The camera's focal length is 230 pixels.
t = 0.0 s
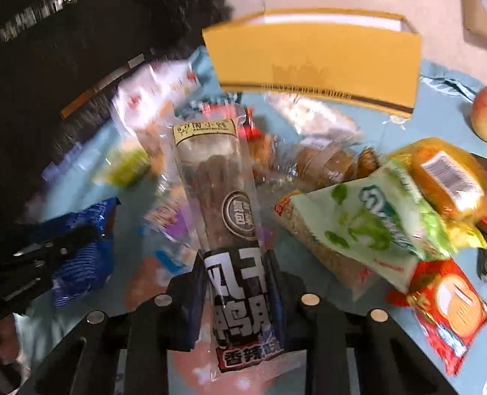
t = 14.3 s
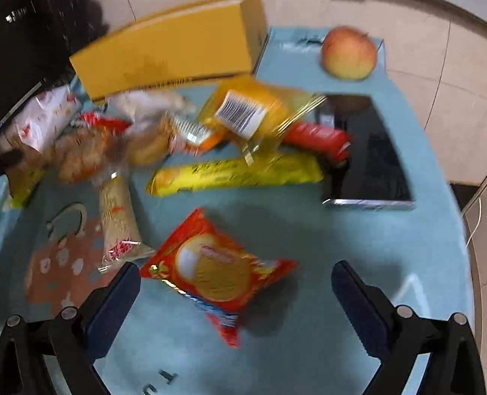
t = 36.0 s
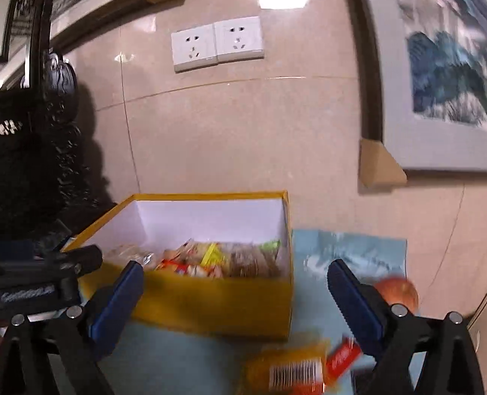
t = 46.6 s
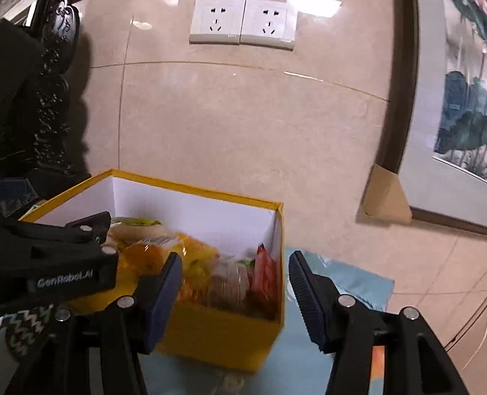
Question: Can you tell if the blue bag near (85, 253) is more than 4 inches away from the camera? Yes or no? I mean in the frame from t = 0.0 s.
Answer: yes

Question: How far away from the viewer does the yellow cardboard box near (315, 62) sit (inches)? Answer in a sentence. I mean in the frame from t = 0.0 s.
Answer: The photo places the yellow cardboard box near (315, 62) at a depth of 10.2 inches.

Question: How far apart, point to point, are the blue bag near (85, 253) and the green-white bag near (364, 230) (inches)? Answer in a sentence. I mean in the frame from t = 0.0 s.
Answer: The segment joining the blue bag near (85, 253) and the green-white bag near (364, 230) has a length of 8.0 inches.

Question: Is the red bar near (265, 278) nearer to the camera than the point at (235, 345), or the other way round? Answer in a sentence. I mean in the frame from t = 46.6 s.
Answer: Measured from the camera, the closer of the point at (235, 345) and the red bar near (265, 278) is the point at (235, 345).

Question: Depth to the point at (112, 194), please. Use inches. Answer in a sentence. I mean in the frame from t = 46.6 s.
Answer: The distance from the camera to the point at (112, 194) is 15.7 inches.

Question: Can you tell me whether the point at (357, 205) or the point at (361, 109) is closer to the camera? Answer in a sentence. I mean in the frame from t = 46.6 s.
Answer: Of the point at (361, 109) and the point at (357, 205), the one nearer the lens is the point at (361, 109).

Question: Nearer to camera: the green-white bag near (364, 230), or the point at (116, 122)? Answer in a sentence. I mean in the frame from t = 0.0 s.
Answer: Between the green-white bag near (364, 230) and the point at (116, 122), the one closer to the camera is the green-white bag near (364, 230).

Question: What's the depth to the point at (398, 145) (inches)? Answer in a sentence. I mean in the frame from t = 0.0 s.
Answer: The distance from the camera to the point at (398, 145) is 8.6 inches.

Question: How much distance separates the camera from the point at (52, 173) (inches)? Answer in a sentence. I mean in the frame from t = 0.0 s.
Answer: The point at (52, 173) has a depth from the camera of 12.0 inches.

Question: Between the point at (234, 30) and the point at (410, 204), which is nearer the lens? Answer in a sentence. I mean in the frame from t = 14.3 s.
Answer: In the depth comparison of the point at (410, 204) and the point at (234, 30), the closer one is the point at (410, 204).

